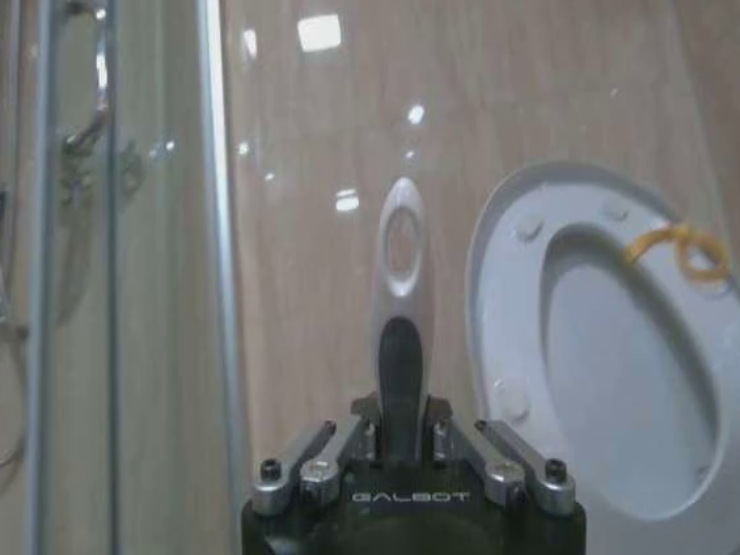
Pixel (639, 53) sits 0.983 m from the camera.
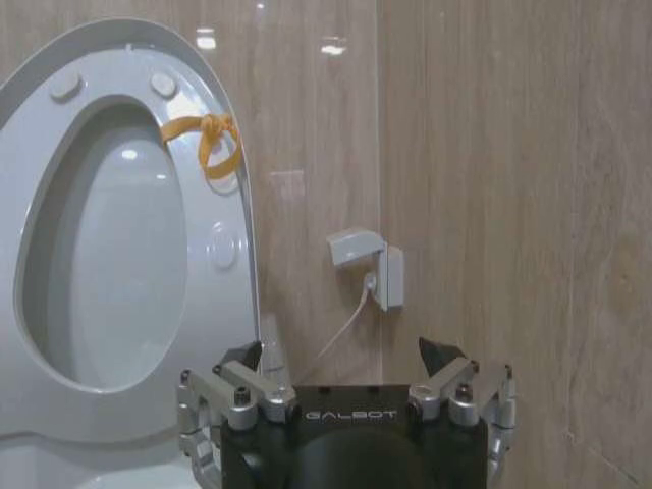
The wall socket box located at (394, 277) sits 0.692 m from the camera.
